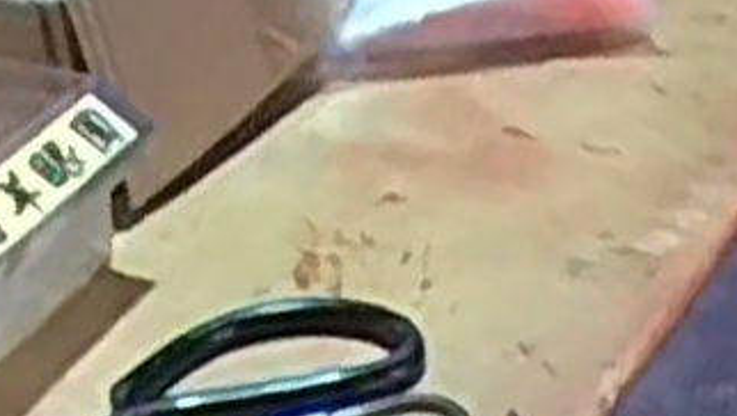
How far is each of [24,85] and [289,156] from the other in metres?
0.120

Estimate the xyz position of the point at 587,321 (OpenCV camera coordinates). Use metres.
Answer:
(0.071, 0.037, 0.540)

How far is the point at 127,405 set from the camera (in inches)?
19.68

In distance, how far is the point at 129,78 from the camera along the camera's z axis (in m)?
0.578

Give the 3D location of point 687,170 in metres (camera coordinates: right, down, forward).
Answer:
(0.120, -0.014, 0.625)

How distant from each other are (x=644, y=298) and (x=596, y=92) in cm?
15.8

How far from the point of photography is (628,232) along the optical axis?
0.588m

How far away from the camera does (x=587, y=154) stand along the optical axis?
63.7 cm

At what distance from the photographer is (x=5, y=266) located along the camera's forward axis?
19.45 inches

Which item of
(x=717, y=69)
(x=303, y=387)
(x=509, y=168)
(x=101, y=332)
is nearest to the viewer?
(x=303, y=387)

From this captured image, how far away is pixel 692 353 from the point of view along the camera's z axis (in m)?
1.770

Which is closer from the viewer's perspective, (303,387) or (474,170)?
(303,387)

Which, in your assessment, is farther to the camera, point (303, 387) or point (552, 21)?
point (552, 21)

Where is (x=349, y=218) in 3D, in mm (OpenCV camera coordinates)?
(-7, 4, 607)

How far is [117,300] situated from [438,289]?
0.108 meters

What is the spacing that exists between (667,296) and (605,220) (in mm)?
57

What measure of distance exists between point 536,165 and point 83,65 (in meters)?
0.172

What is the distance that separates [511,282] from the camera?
56.6cm

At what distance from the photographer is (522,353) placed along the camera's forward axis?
529mm

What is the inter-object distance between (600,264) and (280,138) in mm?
156

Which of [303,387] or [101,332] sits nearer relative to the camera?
[303,387]

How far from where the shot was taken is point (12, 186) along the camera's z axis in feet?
1.674

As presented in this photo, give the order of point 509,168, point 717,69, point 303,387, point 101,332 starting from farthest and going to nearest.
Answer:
point 717,69 > point 509,168 > point 101,332 > point 303,387
